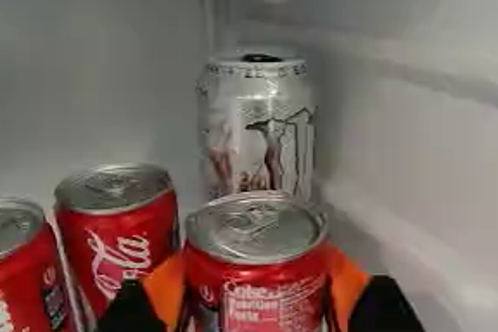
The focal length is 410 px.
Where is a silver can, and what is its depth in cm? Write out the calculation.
Position in the image: (258, 109)
Endpoints: (199, 123), (313, 123)
Size in the image = 313 − 199 = 114 px
Actual size ≈ 5.8 cm
Distance from the camera = focal length × actual size ÷ size in the image = 410 × 5.8 ÷ 114 = 20.9 cm
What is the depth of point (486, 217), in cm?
15.6
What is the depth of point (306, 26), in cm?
23.8
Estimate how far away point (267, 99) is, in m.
0.20
